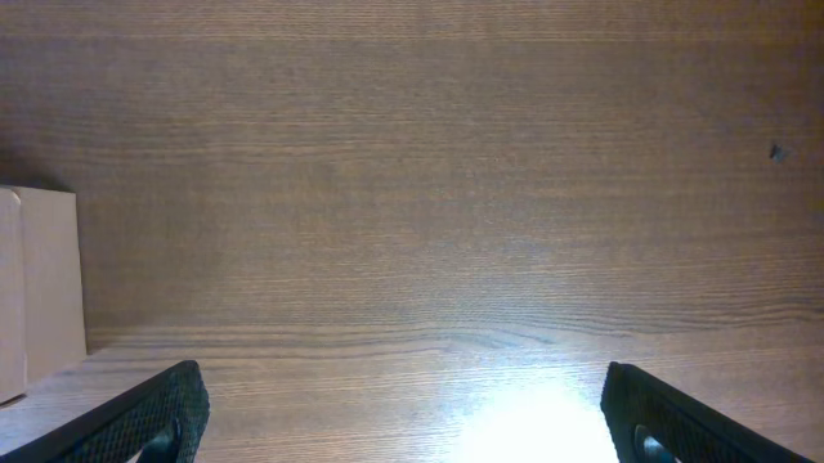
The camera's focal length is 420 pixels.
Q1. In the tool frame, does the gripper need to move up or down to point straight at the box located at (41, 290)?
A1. Move down.

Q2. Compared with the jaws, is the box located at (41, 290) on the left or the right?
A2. My answer: left.

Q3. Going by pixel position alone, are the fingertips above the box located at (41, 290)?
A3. No.

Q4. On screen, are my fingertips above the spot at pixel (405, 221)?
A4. No.

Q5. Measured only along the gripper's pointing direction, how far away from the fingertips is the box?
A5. 0.173m in the pointing direction.

